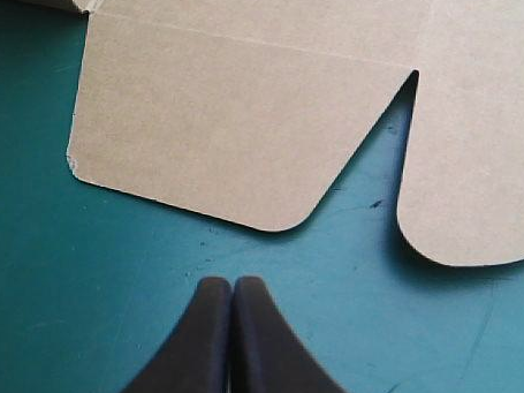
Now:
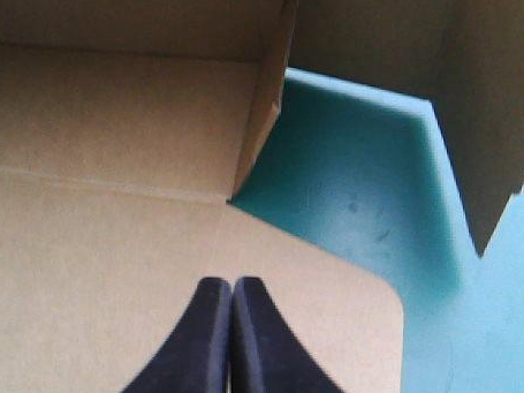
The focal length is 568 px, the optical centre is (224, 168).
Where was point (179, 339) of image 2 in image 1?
on the gripper
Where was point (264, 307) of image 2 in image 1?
on the gripper
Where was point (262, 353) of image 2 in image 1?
on the gripper
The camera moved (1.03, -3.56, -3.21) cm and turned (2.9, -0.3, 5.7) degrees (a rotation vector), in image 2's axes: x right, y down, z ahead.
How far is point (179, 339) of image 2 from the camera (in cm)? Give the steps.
Match in image 1: it moves with the camera, so can't triangulate
Estimated depth ≈ 9.2 cm
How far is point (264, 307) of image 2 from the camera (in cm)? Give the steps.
Match in image 1: it moves with the camera, so can't triangulate
Estimated depth ≈ 10.3 cm
